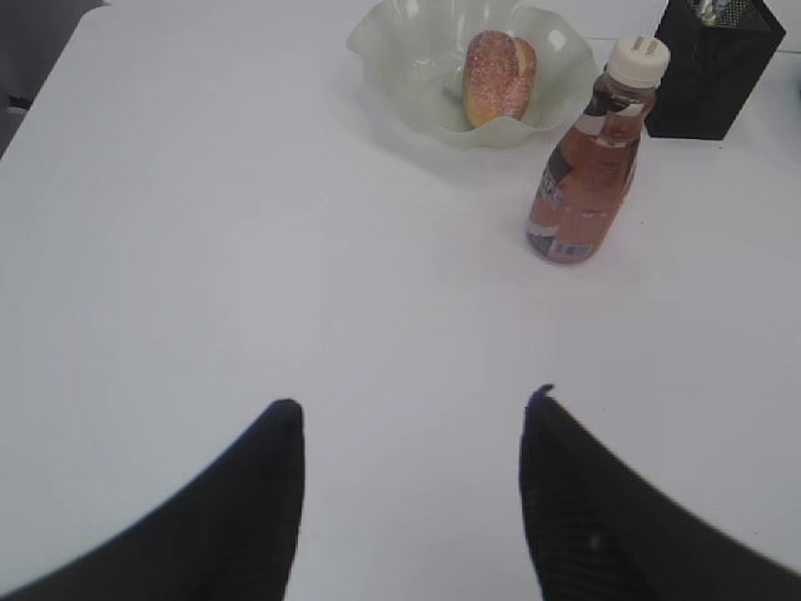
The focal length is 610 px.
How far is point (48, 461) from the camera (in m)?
0.341
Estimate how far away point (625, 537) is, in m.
0.074
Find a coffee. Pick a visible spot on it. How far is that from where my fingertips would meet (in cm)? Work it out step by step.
Where the fingertips would meet: pixel (412, 442), depth ≈ 12.0 cm
Coffee: pixel (590, 168), depth ≈ 39.2 cm
Ahead = object depth - fingertip depth = 39.2 - 12.0 = 27.2 cm
Right of the fingertips ≈ 11.8 cm
Down from the fingertips ≈ -10.3 cm
Straight-line distance = √(ahead² + right² + down²) = √(27.2² + 11.8² + (-10.3)²) = 31.4 cm
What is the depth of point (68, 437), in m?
0.349
